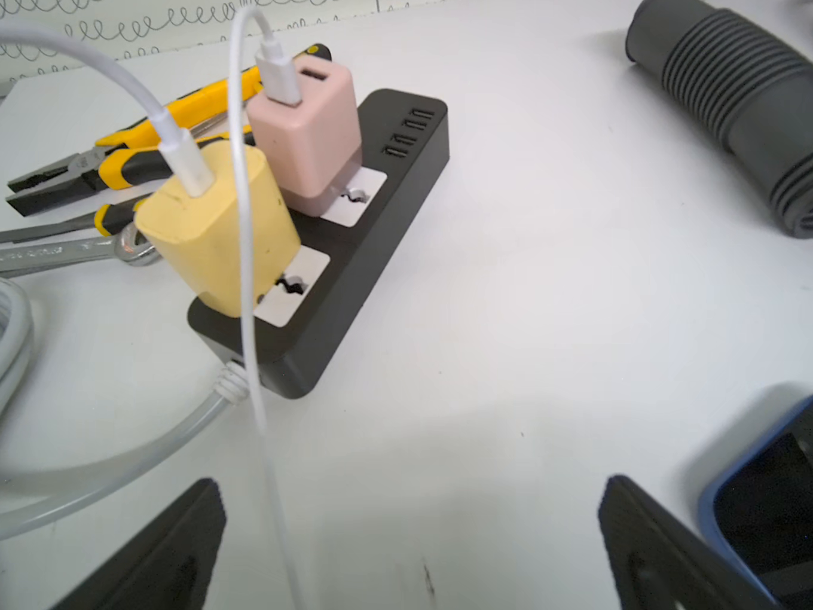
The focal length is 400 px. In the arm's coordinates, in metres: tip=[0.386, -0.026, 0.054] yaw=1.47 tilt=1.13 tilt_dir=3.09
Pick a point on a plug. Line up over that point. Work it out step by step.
Plug: pixel (306, 137)
Where the gripper would land: (426, 527)
Offset right in the image ≈ -0.034 m
Offset up in the image ≈ 0.102 m
Image right, in the arm's axes = (cos(yaw), sin(yaw)) = (cos(1.47), sin(1.47)) = (0.101, 0.995)
Image up, in the arm's axes = (-sin(yaw), cos(yaw)) = (-0.995, 0.101)
Move = offset right × image right + offset up × image up = -0.034 × (0.101, 0.995) + 0.102 × (-0.995, 0.101) = (-0.105, -0.024) m
Target = tip + move = (0.386, -0.026) + (-0.105, -0.024) = (0.281, -0.050) m
Length of the move = √((-0.105)² + (-0.024)²) = 0.108 m
Lined up before the move (within 0.02 m)? 0.108 ≥ 0.02, so no
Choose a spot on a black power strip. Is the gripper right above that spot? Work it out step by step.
Black power strip: pixel (402, 119)
Where the gripper would land: (426, 527)
Offset right in the image ≈ -0.007 m
Offset up in the image ≈ 0.165 m
Image right, in the arm's axes = (cos(yaw), sin(yaw)) = (cos(1.47), sin(1.47)) = (0.101, 0.995)
Image up, in the arm's axes = (-sin(yaw), cos(yaw)) = (-0.995, 0.101)
Move = offset right × image right + offset up × image up = -0.007 × (0.101, 0.995) + 0.165 × (-0.995, 0.101) = (-0.165, 0.010) m
Target = tip + move = (0.386, -0.026) + (-0.165, 0.010) = (0.221, -0.016) m
Length of the move = √((-0.165)² + 0.010²) = 0.165 m
Lined up (within 0.02 m)? 0.165 ≥ 0.02, so no
